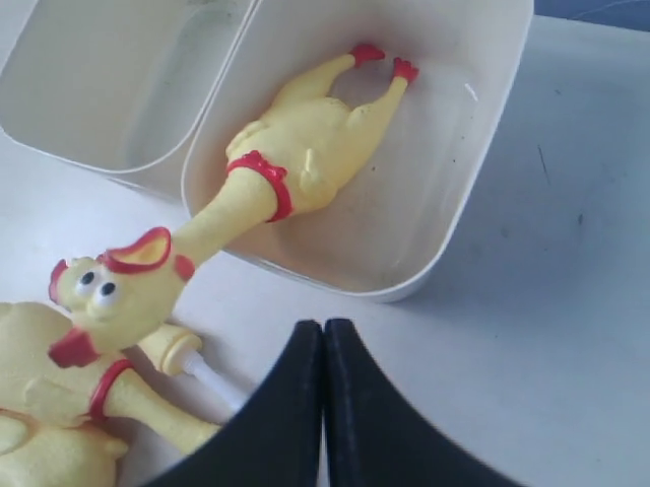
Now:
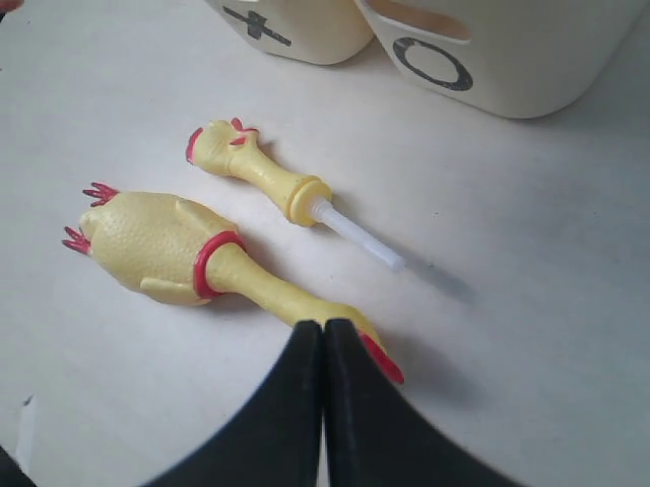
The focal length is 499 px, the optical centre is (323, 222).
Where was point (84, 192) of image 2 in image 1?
out of view
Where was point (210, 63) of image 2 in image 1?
[67, 180]
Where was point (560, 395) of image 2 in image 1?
out of view
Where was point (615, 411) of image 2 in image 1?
out of view
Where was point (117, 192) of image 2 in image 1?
out of view
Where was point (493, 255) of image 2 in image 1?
hidden
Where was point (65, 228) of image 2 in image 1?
out of view
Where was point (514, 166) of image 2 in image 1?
[354, 322]
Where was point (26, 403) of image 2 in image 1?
out of view
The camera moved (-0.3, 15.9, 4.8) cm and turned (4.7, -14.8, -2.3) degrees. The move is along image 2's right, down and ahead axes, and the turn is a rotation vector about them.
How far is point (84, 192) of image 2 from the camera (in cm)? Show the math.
In image 1: out of view, so can't triangulate
Depth ≈ 53.6 cm
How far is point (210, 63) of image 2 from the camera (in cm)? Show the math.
In image 1: (67, 180)
Lens distortion: small
Without the rotation = (67, 180) rotated by (-4.7, 14.8, 2.3) degrees = (215, 216)
Disparity in y = 216 − 63 = 153 px
Pixels from centre = 216 − 222 = -6 px
Depth = (focal length × move down − pixels from centre × move ahead) / disparity = (499 × 15.9 − (-6) × 4.8) / 153 = (7934.1 − (-28.8)) / 153 = 7962.9 / 153 = 52.0 cm
